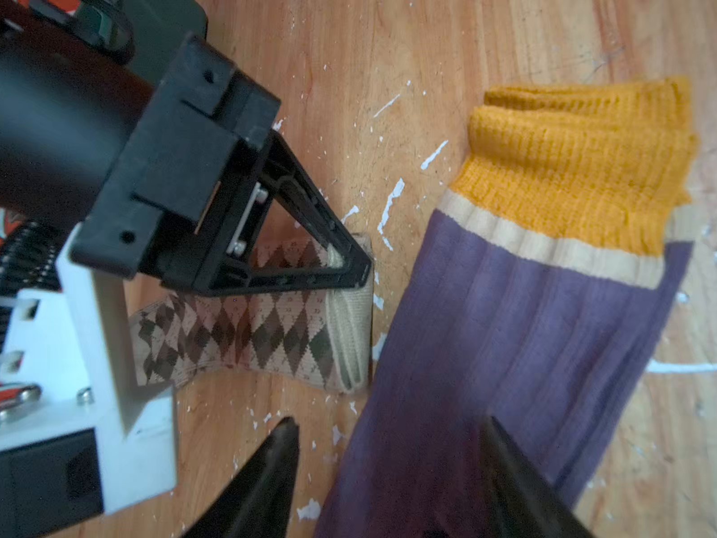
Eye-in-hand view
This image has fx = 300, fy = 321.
the ribbed purple sock at column 528, row 326 lateral offset from the fingertips:
Right 5.8 cm.
forward gripper travel left to the ribbed purple sock at column 528, row 326:
3.3 cm.
EE-frame vertical error the ribbed purple sock at column 528, row 326:
Up 1.3 cm.
